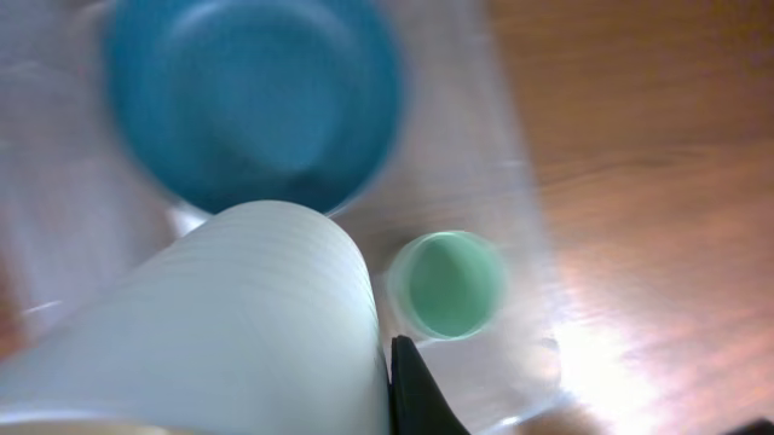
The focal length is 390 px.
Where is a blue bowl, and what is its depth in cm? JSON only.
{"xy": [256, 82], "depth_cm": 31.5}
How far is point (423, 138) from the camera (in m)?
0.37
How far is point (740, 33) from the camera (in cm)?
46.0
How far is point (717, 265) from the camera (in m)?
0.44
